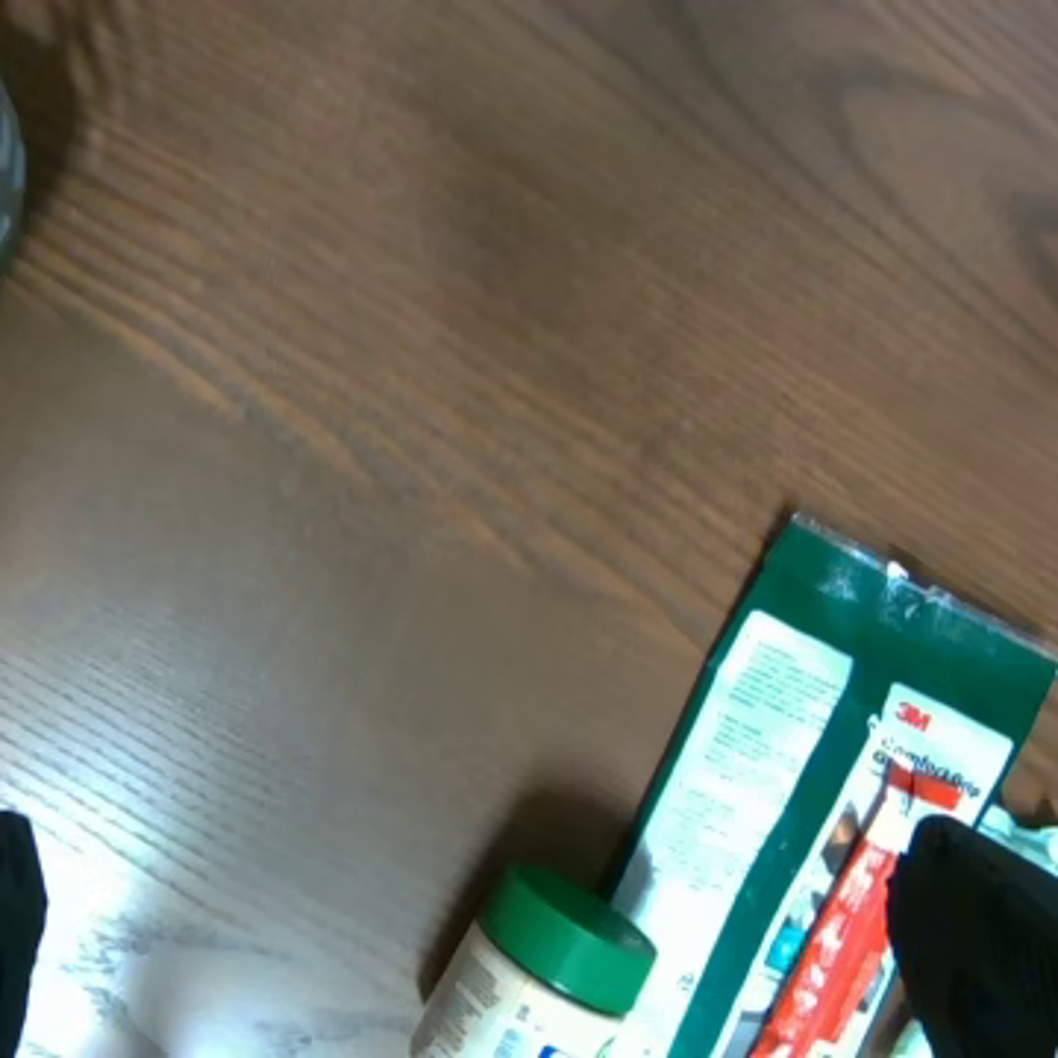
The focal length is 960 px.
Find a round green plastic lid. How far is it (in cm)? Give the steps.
Pixel: (553, 927)
Edge pixels: (493, 897), (642, 980)
Size in pixels = √((642 - 493)² + (980 - 897)²) = 171 px
Physical size ≈ 6.1 cm
Depth = focal length × physical size / size in pixels = 960 × 6.1 / 171 = 34.2 cm
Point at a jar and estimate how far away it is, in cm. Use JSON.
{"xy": [542, 985], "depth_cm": 33.8}
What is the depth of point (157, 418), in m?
0.38
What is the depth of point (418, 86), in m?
0.39
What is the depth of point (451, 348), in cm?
39.6
